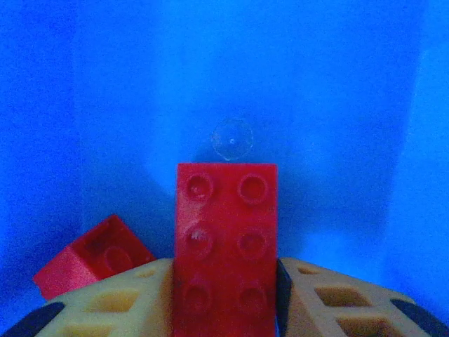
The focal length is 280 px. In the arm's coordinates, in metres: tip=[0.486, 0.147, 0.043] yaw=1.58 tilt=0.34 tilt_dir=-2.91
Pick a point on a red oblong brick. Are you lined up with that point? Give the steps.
Red oblong brick: pixel (224, 241)
Where the gripper would land: (225, 273)
Offset right in the picture ≈ 0.000 m
Offset up in the picture ≈ 0.014 m
Picture right, in the arm's axes = (cos(yaw), sin(yaw)) = (cos(1.58), sin(1.58)) = (-0.009, 1.000)
Picture up, in the arm's axes = (-sin(yaw), cos(yaw)) = (-1.000, -0.009)
Move = offset right · picture right + offset up · picture up = 0.000 · (-0.009, 1.000) + 0.014 · (-1.000, -0.009) = (-0.014, 0.000) m
New position = tip + move = (0.486, 0.147) + (-0.014, 0.000) = (0.472, 0.147) m
Distance to move = √((-0.014)² + 0.000²) = 0.014 m
Lined up (within 0.02 m)? 0.014 < 0.02, so yes
